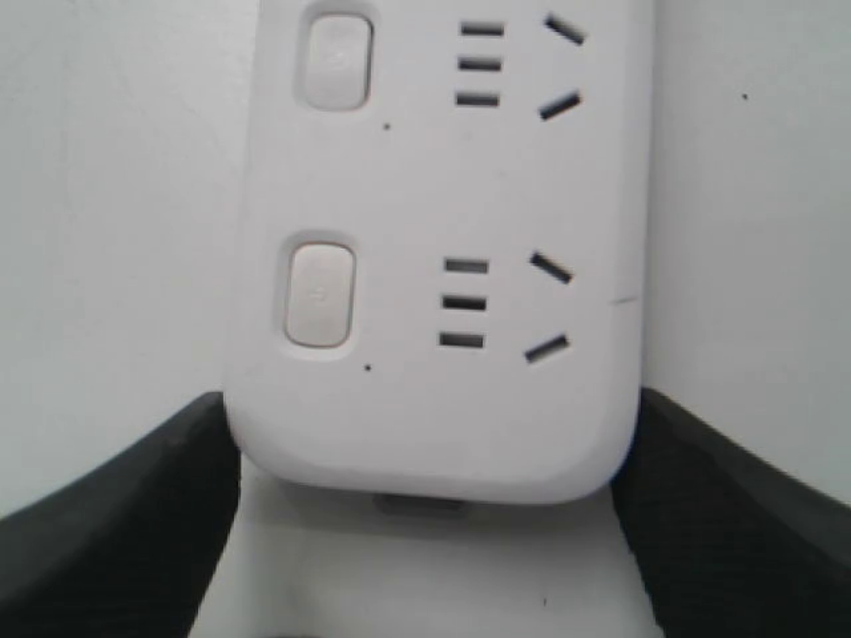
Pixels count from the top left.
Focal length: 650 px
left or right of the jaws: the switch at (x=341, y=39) Left
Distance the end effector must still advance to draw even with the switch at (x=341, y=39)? About 0.026 meters
